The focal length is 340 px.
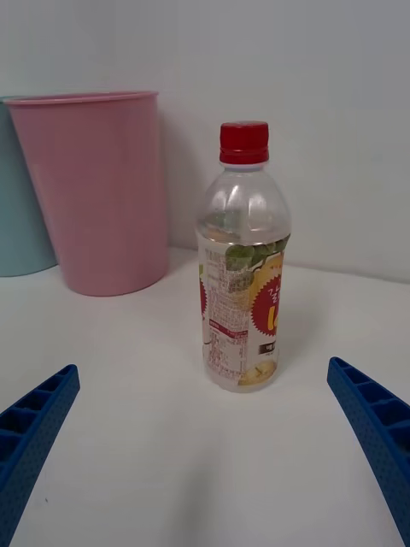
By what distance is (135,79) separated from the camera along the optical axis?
431 mm

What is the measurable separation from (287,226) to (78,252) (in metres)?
0.26

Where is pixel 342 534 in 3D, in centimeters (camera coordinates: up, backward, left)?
(-15.1, -19.4, -8.3)

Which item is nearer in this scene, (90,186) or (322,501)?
(322,501)

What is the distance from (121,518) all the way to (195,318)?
0.663 ft

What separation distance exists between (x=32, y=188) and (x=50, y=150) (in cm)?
12.4

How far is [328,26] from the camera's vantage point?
0.34 meters

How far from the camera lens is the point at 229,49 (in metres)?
0.38

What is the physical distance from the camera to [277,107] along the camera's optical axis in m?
0.39

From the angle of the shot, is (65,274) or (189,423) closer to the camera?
(189,423)

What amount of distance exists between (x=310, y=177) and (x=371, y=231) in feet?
0.33

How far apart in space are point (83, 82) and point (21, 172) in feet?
0.52

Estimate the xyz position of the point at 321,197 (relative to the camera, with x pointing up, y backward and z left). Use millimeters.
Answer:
(97, -417, -149)

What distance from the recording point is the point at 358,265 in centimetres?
44.0

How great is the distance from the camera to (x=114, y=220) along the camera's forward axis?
372 millimetres

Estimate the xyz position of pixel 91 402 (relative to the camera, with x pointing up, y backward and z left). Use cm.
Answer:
(-10.7, -28.2, 9.3)

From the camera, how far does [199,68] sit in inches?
15.65

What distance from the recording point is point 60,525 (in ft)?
0.67

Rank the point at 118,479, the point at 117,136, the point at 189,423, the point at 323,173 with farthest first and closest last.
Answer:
1. the point at 323,173
2. the point at 117,136
3. the point at 189,423
4. the point at 118,479

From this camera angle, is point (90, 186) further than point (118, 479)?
Yes

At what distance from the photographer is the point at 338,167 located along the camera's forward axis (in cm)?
39.4

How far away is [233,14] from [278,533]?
1.526ft

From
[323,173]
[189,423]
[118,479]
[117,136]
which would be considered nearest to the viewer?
[118,479]
